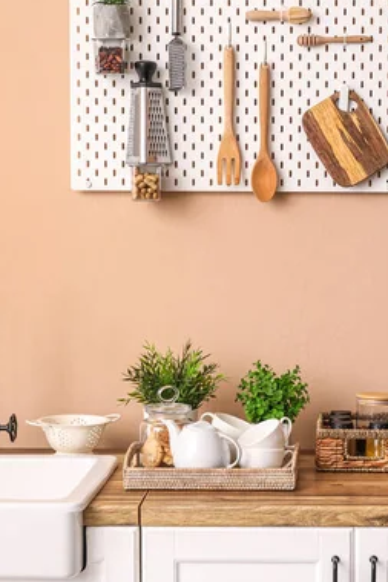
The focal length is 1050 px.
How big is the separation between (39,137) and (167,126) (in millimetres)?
303

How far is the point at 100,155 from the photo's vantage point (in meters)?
2.43

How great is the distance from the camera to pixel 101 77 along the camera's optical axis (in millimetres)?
2420

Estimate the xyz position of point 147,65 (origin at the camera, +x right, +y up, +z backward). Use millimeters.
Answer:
(-102, 504, -2339)

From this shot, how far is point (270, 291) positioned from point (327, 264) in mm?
147

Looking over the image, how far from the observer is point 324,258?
2.42 m

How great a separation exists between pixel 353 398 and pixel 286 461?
403mm

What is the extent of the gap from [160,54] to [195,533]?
3.64ft

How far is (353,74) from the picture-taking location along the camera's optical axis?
2.38 meters

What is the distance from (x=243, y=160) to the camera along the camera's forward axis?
94.6 inches

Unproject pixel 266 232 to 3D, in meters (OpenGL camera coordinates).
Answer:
(0.17, 0.14, -2.42)

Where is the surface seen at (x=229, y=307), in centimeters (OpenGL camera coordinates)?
(8, -4, -244)

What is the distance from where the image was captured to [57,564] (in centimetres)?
185

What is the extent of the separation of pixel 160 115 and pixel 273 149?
271 mm

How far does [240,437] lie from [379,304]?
51 cm

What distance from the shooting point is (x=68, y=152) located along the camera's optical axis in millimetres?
2450

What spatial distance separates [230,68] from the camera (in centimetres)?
238

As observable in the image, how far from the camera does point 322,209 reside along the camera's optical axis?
7.91ft
